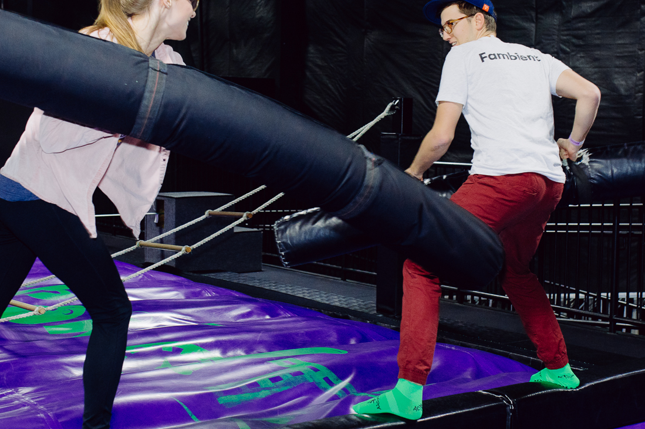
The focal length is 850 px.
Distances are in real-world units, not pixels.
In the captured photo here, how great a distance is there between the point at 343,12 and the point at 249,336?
8.36 metres

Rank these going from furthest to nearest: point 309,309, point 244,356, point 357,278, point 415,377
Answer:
point 357,278 > point 309,309 > point 244,356 > point 415,377

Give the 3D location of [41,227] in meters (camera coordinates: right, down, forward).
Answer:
(-0.76, 0.04, 2.30)

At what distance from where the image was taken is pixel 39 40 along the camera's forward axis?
6.19 feet

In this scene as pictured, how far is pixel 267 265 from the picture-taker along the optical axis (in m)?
9.50

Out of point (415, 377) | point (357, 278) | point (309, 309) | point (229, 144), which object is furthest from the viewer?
point (357, 278)

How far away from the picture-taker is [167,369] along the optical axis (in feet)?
12.8

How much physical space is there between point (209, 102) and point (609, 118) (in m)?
8.05

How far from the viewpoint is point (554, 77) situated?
3351 millimetres

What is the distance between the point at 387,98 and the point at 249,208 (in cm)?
261

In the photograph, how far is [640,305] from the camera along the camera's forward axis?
6905 millimetres

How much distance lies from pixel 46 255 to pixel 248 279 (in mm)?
5584

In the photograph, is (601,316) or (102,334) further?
(601,316)

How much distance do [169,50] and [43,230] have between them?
655 millimetres

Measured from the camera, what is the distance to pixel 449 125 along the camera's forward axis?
10.2 ft

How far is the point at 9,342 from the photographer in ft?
14.1

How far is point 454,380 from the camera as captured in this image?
3.93 metres

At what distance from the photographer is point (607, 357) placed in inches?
175

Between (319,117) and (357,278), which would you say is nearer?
(357,278)

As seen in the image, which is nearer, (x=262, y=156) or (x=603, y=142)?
(x=262, y=156)

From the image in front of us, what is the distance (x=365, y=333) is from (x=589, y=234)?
9.67 ft

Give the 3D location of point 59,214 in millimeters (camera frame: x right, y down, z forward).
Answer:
(-717, -1, 2305)

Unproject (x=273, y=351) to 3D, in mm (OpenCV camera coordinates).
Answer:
(-250, 690, 4336)
